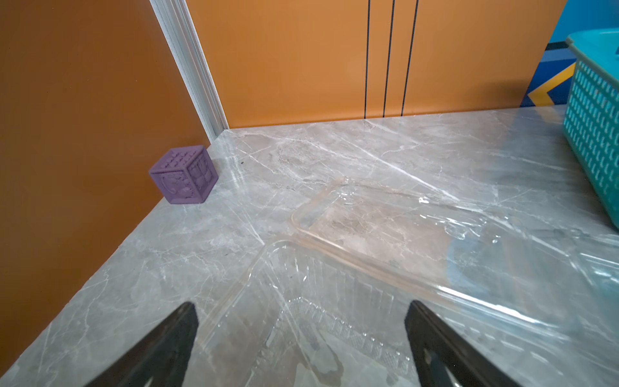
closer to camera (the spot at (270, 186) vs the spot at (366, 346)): the spot at (366, 346)
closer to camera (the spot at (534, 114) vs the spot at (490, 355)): the spot at (490, 355)
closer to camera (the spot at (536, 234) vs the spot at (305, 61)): the spot at (536, 234)
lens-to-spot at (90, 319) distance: 0.196 m
